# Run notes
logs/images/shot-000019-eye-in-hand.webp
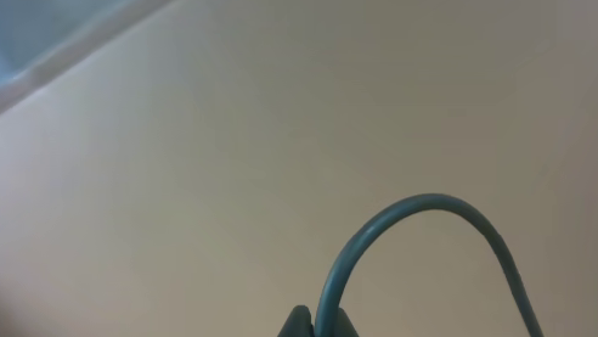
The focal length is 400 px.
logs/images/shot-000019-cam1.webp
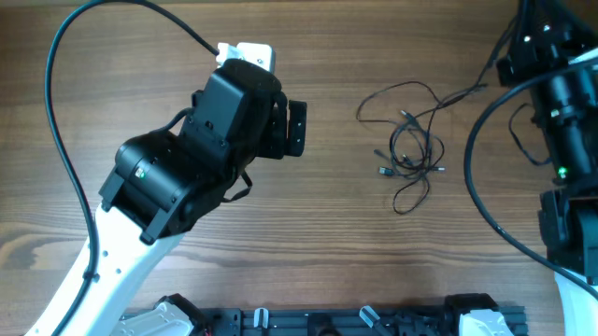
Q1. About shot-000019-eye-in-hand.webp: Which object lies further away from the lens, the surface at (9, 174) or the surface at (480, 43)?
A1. surface at (9, 174)

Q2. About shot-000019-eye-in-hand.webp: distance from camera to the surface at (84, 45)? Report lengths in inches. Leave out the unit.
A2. 24.4

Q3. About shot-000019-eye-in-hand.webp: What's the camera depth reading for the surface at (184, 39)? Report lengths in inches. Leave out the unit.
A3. 22.2

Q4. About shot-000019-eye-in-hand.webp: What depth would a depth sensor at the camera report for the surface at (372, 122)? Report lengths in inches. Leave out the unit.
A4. 20.6

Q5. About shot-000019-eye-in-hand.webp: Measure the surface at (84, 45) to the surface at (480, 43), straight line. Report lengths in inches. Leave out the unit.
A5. 22.2

